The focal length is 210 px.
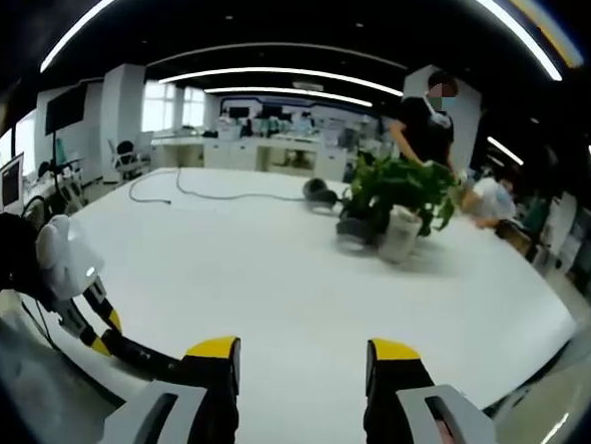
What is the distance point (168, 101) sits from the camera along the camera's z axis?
3300 millimetres

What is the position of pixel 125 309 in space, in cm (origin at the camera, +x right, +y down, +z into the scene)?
(-30.5, 14.7, 26.3)

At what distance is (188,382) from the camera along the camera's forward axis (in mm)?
59

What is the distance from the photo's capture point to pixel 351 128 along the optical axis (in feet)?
10.257

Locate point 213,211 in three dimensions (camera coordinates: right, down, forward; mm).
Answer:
(-262, -35, 646)

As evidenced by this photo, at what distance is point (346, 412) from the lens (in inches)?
7.05

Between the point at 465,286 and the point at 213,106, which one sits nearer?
the point at 465,286

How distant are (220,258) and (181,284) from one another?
0.112m

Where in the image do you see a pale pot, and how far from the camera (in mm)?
[399,240], 472 mm

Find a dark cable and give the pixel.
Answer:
[183, 190]

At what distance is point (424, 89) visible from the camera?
212.9 centimetres

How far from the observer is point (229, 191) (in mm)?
831

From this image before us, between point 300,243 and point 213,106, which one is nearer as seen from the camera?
point 300,243

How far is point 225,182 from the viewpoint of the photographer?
936 millimetres

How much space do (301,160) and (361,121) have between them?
183.0 cm

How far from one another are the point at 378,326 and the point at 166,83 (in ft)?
16.297

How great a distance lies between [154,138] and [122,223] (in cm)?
285.9

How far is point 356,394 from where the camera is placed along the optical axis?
203 mm
